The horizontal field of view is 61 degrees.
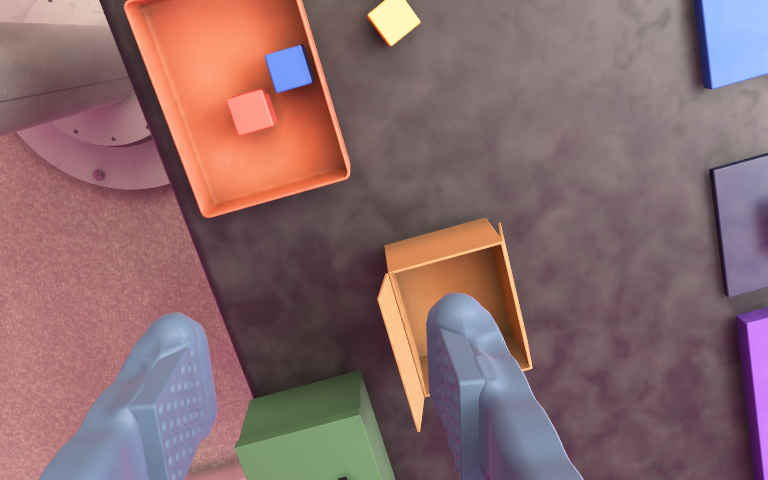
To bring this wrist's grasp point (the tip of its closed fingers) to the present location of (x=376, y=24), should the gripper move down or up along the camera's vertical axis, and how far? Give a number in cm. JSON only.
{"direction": "up", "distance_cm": 24.3}

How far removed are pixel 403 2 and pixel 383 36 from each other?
0.037 m

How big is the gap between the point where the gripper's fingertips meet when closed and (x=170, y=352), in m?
0.039

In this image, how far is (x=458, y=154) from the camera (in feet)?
2.348

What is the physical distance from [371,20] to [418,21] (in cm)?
4.6

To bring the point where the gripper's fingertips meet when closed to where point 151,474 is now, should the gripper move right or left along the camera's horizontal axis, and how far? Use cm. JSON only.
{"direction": "left", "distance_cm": 3.2}

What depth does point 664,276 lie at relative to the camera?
2.528 feet

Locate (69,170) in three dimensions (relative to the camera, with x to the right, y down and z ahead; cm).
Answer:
(-68.6, -15.2, 142.1)

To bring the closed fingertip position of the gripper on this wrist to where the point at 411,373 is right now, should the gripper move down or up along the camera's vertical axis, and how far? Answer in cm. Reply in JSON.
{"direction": "down", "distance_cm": 10.4}

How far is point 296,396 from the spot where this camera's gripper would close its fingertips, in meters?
0.623

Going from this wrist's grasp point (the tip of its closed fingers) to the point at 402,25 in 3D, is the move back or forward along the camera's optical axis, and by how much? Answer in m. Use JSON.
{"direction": "forward", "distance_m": 0.463}

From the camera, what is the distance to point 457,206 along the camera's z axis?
0.733 meters

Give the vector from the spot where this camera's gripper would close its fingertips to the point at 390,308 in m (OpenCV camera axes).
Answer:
(0.023, 0.034, 0.462)

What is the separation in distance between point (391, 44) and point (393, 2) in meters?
0.039

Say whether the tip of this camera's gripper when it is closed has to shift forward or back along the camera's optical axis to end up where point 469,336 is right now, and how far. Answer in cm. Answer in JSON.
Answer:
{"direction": "back", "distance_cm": 1.8}

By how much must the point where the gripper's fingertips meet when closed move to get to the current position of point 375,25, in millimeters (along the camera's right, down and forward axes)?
(8, -242, 463)

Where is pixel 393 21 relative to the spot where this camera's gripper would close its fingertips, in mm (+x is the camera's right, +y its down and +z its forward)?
(26, -245, 462)

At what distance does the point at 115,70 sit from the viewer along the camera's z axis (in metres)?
1.144

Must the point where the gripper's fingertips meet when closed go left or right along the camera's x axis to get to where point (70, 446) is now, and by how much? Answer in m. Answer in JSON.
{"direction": "left", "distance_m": 0.043}

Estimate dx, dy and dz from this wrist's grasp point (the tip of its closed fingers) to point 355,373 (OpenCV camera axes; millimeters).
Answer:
(-18, 128, 611)
